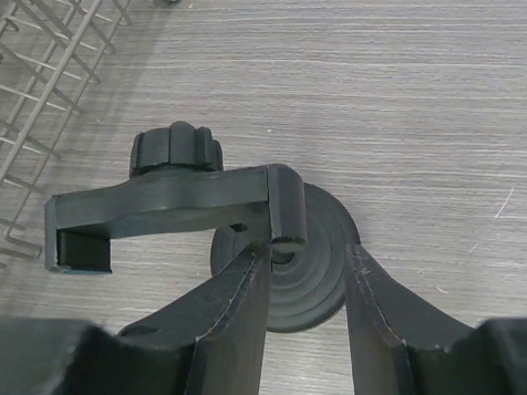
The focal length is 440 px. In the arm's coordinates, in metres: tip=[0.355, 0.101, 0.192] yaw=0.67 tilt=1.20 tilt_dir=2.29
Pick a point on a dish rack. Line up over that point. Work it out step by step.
Dish rack: pixel (26, 92)
Where the gripper would land: (305, 255)
Gap right in the image ≈ -0.272 m
Gap up in the image ≈ 0.180 m
Image right, in the arm's axes = (cos(yaw), sin(yaw)) = (cos(0.67), sin(0.67)) = (0.784, 0.621)
Image up, in the arm's axes = (-sin(yaw), cos(yaw)) = (-0.621, 0.784)
Move = gap right · image right + gap up · image up = -0.272 · (0.784, 0.621) + 0.180 · (-0.621, 0.784) = (-0.325, -0.028) m
Target = tip + move = (0.355, 0.101) + (-0.325, -0.028) = (0.030, 0.073) m
Distance to move = √((-0.325)² + (-0.028)²) = 0.326 m
Lined up to begin with (within 0.02 m)? 0.326 ≥ 0.02, so no
